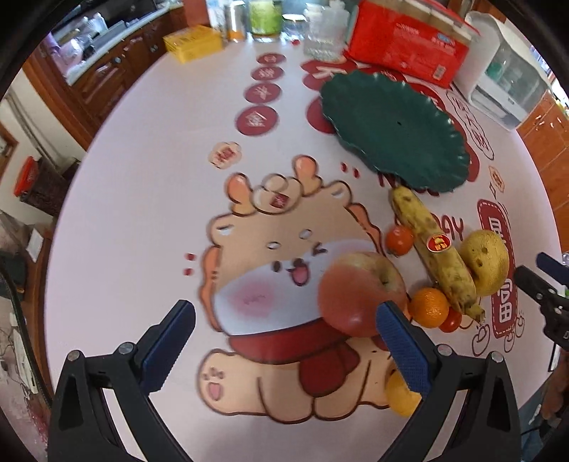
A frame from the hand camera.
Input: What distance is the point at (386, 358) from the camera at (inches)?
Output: 6.6 inches
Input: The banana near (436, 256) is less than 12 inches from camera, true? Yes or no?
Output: yes
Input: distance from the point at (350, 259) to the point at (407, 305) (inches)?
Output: 3.7 inches
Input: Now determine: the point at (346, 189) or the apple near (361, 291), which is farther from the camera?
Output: the point at (346, 189)
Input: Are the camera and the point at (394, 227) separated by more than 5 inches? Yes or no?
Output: yes
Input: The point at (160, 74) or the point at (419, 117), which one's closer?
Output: the point at (419, 117)
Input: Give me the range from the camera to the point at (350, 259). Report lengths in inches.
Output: 5.9 inches
